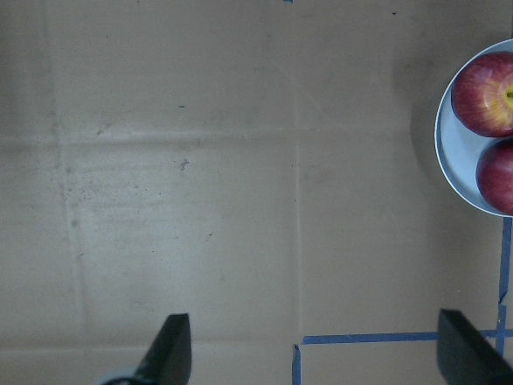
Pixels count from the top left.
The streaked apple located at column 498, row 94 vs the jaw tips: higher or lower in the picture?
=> higher
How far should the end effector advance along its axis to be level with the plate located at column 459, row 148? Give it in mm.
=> 267 mm
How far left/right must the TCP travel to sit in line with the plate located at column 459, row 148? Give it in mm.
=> right by 169 mm
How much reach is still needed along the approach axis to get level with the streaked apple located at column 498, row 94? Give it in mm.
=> 205 mm
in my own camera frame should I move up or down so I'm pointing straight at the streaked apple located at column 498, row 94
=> up
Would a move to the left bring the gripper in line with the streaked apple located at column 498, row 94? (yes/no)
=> no
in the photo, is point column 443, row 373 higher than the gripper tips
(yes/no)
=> no
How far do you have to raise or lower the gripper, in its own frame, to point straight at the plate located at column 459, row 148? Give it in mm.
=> up by 59 mm
